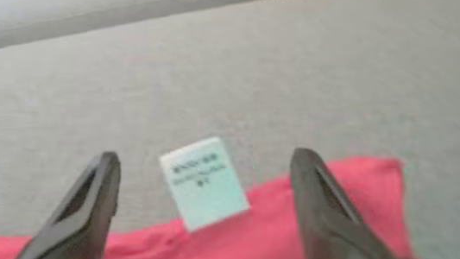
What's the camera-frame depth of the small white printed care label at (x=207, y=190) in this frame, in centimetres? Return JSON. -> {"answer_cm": 16.1}
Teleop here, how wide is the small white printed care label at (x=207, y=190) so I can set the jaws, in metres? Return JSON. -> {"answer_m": 0.025}
